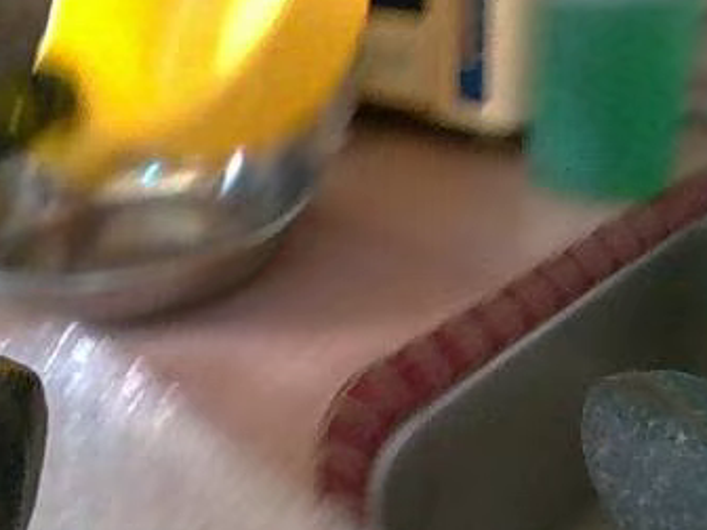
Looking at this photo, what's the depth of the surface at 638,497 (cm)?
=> 8.9
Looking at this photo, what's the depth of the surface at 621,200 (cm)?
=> 36.9
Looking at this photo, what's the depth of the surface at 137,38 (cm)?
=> 29.9
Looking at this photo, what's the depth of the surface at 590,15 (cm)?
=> 34.8
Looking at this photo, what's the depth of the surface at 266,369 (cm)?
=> 27.5
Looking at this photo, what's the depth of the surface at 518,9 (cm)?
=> 37.7
